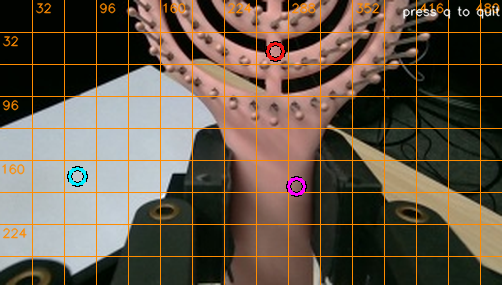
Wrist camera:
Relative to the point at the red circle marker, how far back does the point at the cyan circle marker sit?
about 330 millimeters
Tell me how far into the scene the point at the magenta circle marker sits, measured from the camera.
about 85 millimeters
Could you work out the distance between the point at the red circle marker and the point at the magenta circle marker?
about 31 millimeters
